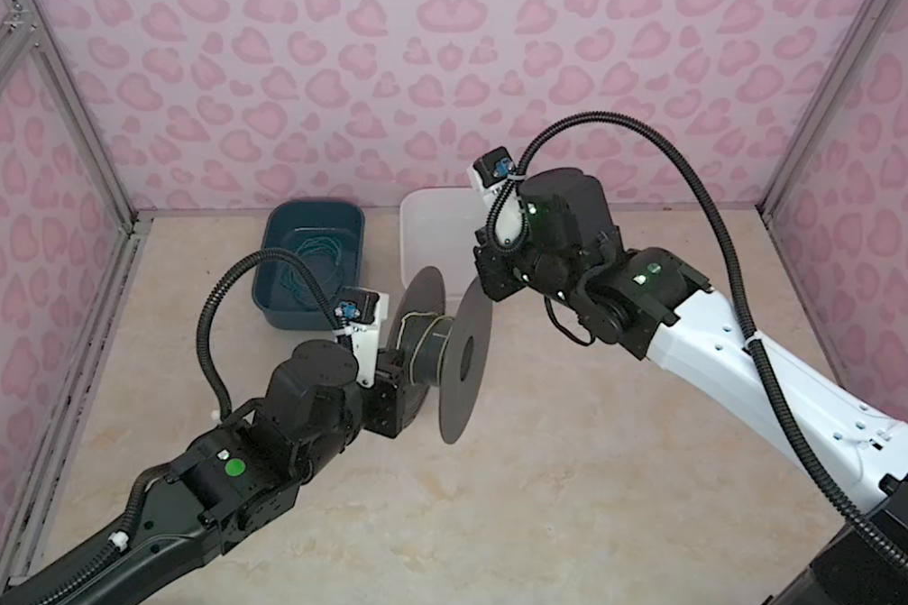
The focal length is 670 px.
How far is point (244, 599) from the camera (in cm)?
82.2
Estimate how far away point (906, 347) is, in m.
0.951
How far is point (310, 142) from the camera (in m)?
1.154
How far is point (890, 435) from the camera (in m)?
0.451
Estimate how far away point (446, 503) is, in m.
0.896
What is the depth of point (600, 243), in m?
0.573
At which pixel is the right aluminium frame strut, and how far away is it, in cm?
(842, 82), 103.5 cm
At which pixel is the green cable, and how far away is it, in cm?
(290, 282), 111.0 cm
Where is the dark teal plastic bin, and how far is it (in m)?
(296, 280), 1.092 m
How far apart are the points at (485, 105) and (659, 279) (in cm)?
62.2
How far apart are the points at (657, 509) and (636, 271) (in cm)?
48.3
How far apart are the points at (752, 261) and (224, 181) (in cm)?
93.9
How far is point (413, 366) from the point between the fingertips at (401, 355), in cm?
3.0
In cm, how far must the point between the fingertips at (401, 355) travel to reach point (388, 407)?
10.7
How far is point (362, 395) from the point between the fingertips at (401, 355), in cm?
11.7
